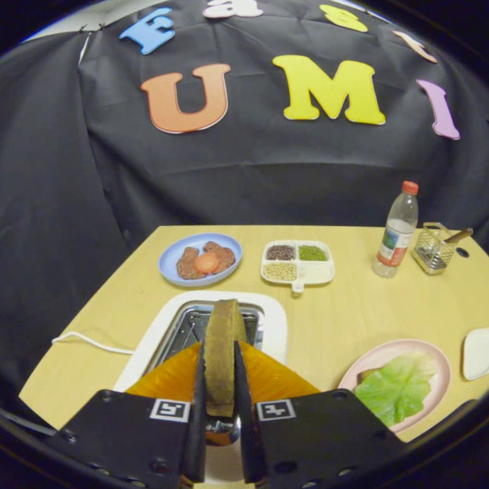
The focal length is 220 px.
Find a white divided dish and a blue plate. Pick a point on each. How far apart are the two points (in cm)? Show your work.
White divided dish: pixel (314, 271), depth ≈ 44.0 cm
Blue plate: pixel (196, 240), depth ≈ 59.6 cm
Difference across the image ≈ 28.1 cm
Depth difference = 59.6 - 44.0 = 15.6 cm
Total distance = √(difference across the image² + depth difference²) = √(28.1² + 15.6²) = 32.1 cm
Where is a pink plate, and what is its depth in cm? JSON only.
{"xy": [387, 351], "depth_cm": 23.0}
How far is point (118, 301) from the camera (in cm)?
42.7
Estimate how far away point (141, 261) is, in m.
0.574
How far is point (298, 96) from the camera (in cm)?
51.3
